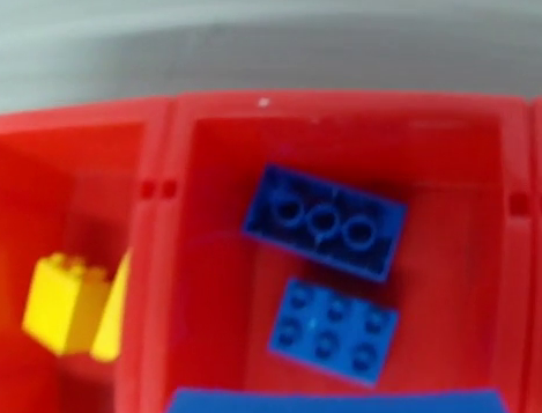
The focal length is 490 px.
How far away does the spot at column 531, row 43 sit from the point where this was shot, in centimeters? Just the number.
20.9
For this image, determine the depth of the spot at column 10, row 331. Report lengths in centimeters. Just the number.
22.0
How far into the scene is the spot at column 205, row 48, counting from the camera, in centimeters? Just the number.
26.4
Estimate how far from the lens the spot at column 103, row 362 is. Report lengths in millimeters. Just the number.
244
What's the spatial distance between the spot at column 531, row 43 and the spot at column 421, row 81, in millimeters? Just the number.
63
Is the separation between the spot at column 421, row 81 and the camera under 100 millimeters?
No.
